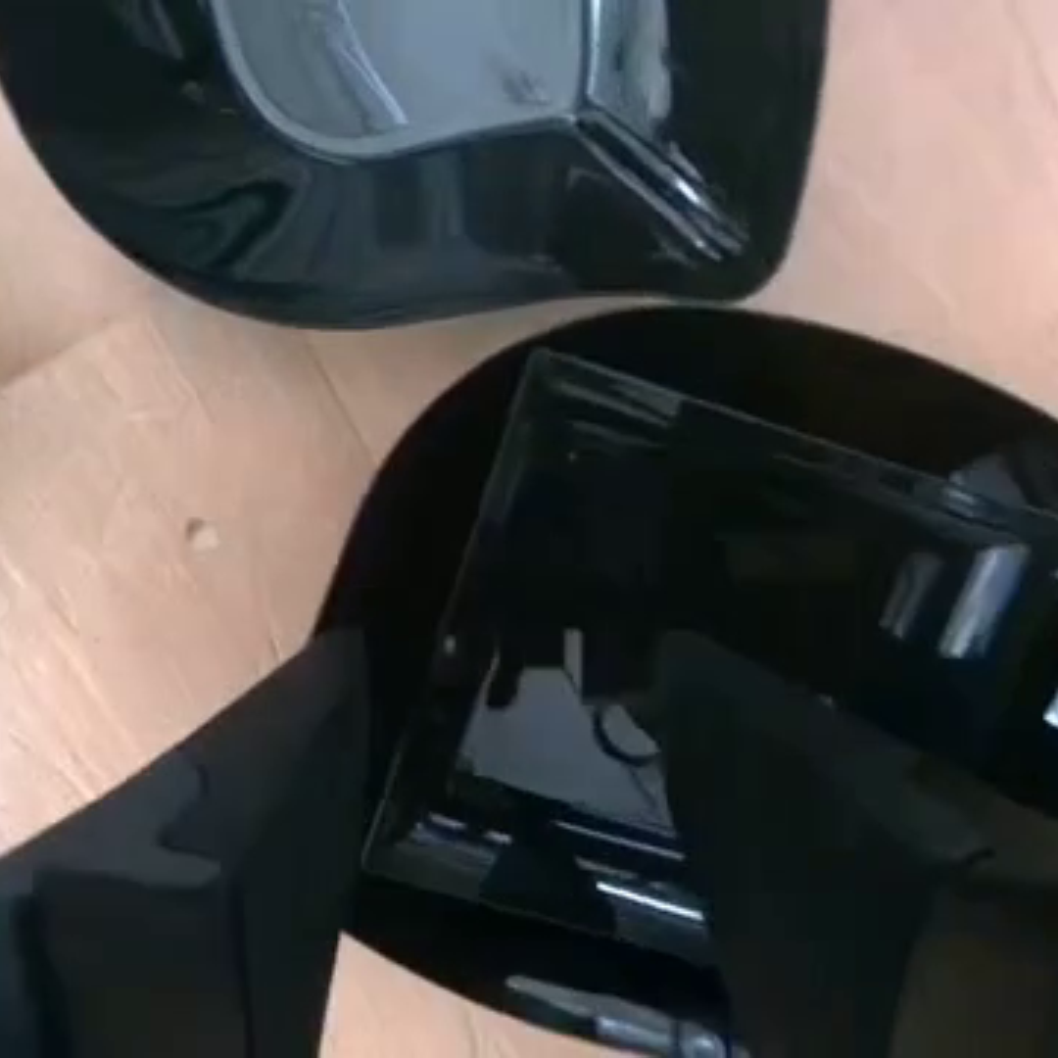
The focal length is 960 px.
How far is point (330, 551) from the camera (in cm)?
12.6
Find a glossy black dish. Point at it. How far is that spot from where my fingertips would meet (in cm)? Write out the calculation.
Where the fingertips would meet: at (523, 692), depth ≈ 10.9 cm
Glossy black dish: at (362, 163), depth ≈ 9.3 cm
Forward = object depth − fingertip depth = 9.3 − 10.9 = -1.6 cm
Right of the fingertips ≈ -1.7 cm
Down from the fingertips ≈ -5.4 cm
Total distance = √(forward² + right² + down²) = √((-1.6)² + (-1.7)² + (-5.4)²) = 5.9 cm
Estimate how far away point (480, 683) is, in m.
0.112
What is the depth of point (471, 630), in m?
0.112
